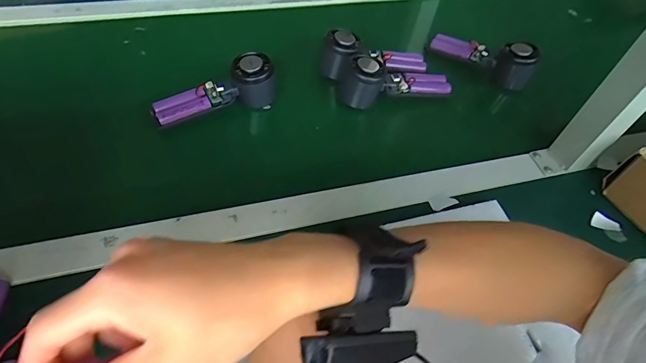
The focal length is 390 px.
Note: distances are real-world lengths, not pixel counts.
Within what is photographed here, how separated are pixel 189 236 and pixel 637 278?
36.9 centimetres

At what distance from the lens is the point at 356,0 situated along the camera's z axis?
0.723 meters

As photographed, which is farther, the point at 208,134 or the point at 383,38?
the point at 383,38

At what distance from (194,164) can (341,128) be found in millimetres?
243

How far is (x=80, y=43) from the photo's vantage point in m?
0.605

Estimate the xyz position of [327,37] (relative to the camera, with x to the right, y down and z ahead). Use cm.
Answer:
(0.6, -20.6, 55.8)

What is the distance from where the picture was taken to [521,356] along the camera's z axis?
346mm

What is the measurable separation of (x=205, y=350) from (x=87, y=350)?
7.0 cm

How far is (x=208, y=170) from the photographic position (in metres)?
0.631

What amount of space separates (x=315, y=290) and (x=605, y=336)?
0.182 metres

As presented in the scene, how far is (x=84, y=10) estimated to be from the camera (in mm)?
624

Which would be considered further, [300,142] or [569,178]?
[300,142]

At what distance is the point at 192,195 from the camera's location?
634mm

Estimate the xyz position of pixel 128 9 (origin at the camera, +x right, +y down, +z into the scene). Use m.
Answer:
(-0.314, -0.277, 0.630)

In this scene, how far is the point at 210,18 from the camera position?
65.7cm

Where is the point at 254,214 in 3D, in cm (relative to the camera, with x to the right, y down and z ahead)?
(-7.5, 3.6, 42.9)

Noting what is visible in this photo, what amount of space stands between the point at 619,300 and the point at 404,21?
68.7 cm

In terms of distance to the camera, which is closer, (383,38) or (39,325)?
(39,325)

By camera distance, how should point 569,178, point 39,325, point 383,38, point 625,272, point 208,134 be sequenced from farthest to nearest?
point 383,38 > point 208,134 > point 569,178 > point 625,272 > point 39,325

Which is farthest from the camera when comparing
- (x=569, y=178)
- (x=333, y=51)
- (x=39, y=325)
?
(x=333, y=51)

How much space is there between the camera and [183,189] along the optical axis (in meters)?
0.631

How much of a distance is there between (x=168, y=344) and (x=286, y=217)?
0.257m

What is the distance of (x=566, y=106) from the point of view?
2.613 feet
